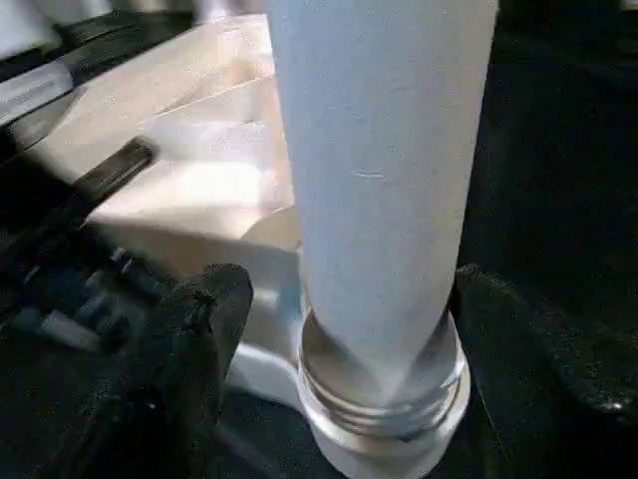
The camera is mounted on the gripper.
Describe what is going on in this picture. A white cylindrical pole stands with its lower end in a round, ridged socket on a pale part. Two black gripper fingers are visible on either side of it. The background is mostly dark, with some blurry objects at the left.
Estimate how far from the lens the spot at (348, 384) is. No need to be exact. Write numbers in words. Three inches
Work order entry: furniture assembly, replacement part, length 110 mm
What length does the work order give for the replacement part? The work order gives a length of 110 mm.
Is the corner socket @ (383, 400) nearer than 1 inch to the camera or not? No
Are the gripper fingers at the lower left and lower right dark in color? Yes, they are black.
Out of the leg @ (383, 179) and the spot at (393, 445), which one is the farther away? The spot at (393, 445)
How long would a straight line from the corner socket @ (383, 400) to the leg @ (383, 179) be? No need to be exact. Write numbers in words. Two inches
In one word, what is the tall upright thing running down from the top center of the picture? Pole
